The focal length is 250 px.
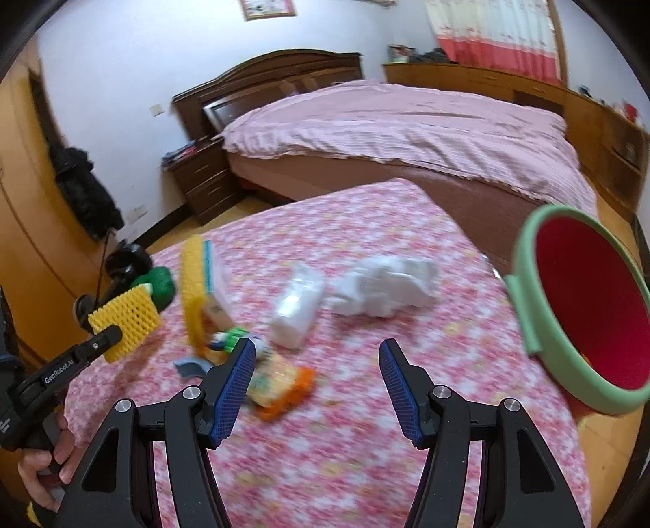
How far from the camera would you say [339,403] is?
0.158 metres

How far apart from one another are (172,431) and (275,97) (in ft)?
7.541

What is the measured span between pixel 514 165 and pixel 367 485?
69.5cm

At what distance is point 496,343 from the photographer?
150 millimetres

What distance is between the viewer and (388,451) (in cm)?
12.7

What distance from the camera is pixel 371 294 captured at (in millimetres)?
181

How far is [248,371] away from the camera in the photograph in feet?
0.327

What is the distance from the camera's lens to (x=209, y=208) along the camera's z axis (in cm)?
161.3

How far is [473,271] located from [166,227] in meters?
2.116

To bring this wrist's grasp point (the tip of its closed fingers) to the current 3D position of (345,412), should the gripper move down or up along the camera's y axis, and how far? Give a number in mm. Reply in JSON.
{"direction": "down", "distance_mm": 54}

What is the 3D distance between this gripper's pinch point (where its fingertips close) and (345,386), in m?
0.057

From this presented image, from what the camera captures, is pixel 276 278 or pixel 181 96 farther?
pixel 181 96

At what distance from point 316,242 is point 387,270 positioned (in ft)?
0.411

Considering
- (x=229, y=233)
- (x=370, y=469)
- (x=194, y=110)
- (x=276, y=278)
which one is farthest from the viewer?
(x=194, y=110)

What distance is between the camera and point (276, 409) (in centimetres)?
14.9

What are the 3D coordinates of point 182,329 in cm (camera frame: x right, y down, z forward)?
(-14.8, 5.5, 23.9)

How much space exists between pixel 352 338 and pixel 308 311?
0.041 m

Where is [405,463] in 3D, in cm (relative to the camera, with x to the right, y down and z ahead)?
(5.3, 11.4, 11.8)

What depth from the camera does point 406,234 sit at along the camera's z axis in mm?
260

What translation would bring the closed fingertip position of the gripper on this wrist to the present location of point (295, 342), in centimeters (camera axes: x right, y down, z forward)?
(-2.0, 1.3, 6.0)

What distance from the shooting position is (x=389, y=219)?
285 millimetres

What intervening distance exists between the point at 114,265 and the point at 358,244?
368mm

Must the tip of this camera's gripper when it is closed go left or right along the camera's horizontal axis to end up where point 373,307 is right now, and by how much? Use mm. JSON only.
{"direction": "right", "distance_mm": 39}

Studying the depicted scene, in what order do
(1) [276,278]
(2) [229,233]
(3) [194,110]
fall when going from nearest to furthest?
(1) [276,278] < (2) [229,233] < (3) [194,110]

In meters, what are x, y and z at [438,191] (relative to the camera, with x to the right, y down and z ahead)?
(0.324, -0.237, 0.604)

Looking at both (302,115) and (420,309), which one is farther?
(302,115)

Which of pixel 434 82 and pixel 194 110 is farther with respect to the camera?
pixel 434 82
